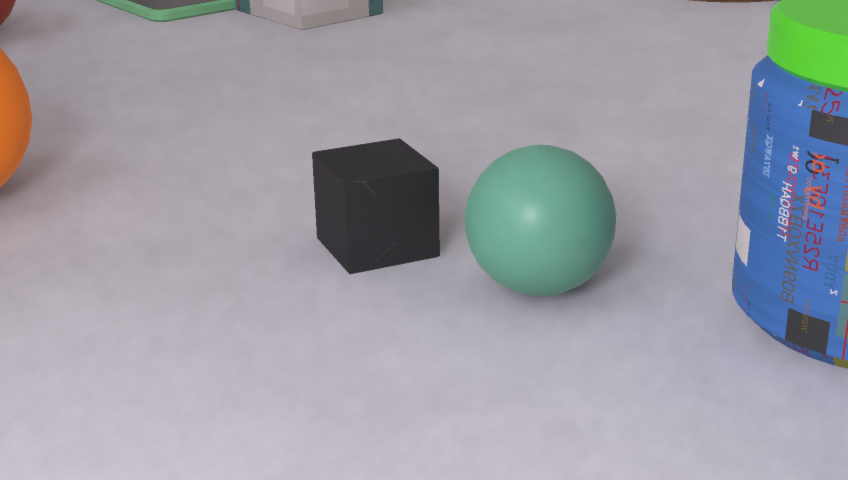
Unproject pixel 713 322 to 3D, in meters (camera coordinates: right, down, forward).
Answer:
(0.091, 0.026, 0.373)

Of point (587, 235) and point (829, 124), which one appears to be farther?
point (587, 235)

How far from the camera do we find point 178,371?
0.351 metres

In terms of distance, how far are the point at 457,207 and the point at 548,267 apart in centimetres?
10.2

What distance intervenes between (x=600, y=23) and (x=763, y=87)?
407mm

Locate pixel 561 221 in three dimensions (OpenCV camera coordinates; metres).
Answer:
(0.042, -0.006, 0.363)

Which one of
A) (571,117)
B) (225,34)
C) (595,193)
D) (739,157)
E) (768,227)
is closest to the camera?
(768,227)

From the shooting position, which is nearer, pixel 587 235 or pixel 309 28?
pixel 587 235

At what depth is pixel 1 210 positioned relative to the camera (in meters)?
0.470

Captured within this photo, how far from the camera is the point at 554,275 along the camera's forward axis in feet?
1.215

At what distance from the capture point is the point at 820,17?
0.333m

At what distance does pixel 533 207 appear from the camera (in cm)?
36.3

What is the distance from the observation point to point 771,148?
0.339 metres

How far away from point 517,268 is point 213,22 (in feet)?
1.462

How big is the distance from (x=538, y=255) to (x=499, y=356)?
3.4 cm

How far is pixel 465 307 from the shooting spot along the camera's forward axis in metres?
0.386

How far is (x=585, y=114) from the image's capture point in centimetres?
56.9

